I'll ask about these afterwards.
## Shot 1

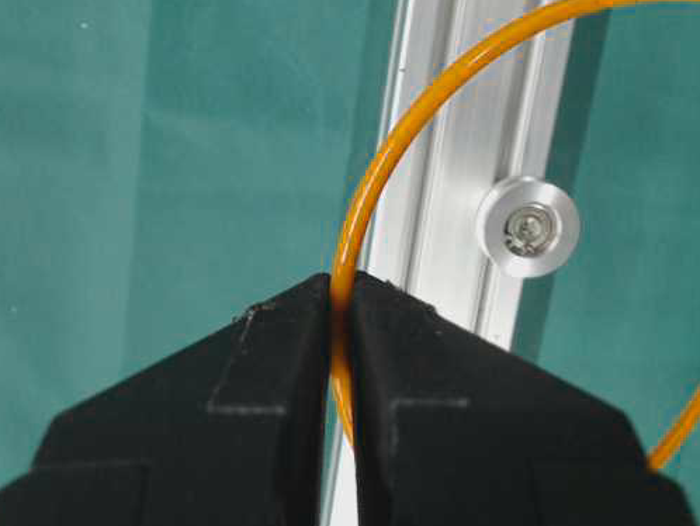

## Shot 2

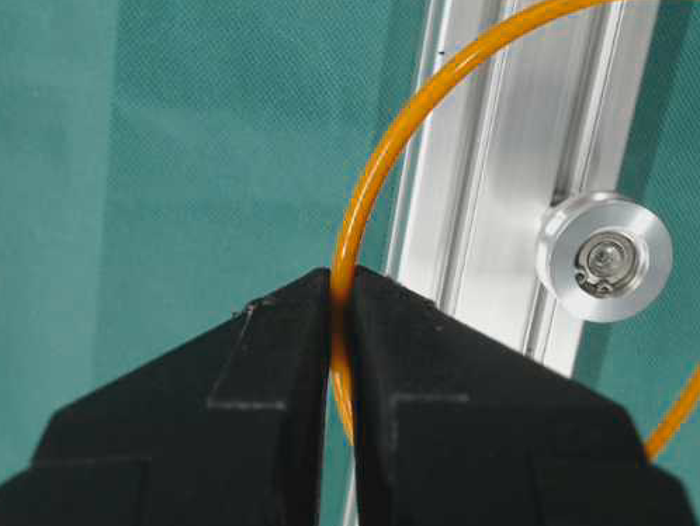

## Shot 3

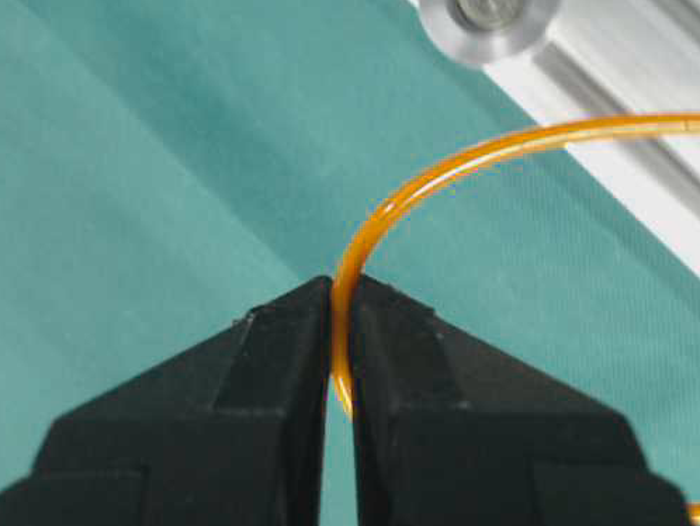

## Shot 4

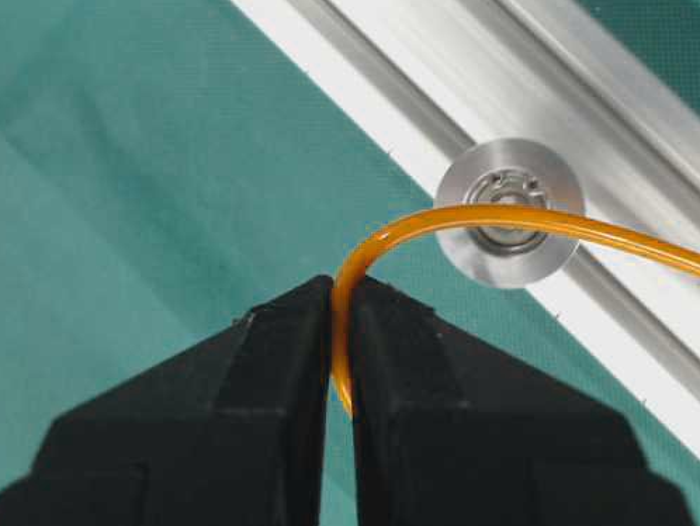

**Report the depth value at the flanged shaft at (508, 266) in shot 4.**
Approx. 193 mm

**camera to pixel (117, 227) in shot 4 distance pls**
Approx. 299 mm

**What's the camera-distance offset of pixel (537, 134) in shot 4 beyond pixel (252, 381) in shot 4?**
Approx. 139 mm

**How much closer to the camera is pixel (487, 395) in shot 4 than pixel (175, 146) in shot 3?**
218 mm

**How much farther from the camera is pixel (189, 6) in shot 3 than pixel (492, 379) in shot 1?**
201 mm

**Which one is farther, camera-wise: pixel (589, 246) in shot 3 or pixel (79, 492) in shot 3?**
Pixel (589, 246) in shot 3

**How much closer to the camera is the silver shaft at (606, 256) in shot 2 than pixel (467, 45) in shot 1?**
89 mm

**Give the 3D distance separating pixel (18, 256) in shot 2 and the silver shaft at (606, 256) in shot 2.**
Approx. 181 mm

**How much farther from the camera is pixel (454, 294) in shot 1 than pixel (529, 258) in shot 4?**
161 mm

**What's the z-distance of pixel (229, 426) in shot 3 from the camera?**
Approx. 78 mm

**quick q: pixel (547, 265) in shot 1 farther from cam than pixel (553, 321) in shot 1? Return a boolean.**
False

